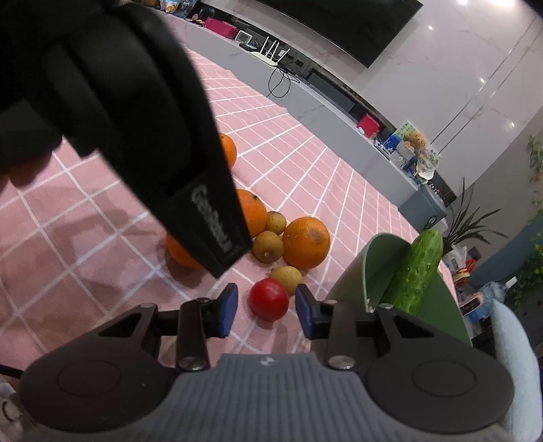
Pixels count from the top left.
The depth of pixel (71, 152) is 7 inches.
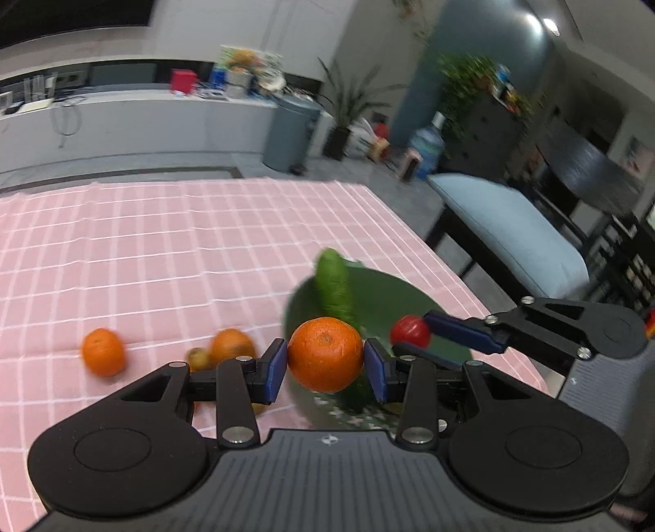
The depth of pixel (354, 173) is 76 inches.
